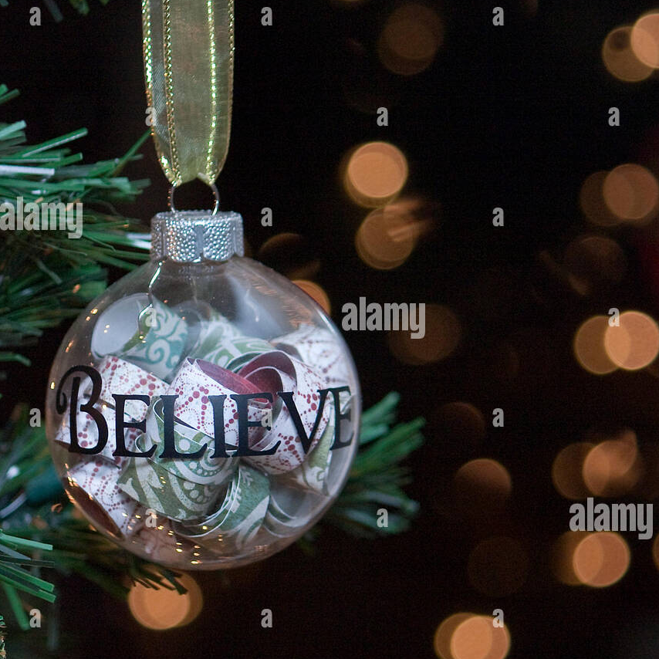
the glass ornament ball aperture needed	0.070 meters
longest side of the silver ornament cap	0.021 meters
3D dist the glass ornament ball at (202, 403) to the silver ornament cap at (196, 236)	0.041 meters
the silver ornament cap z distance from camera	0.372 meters
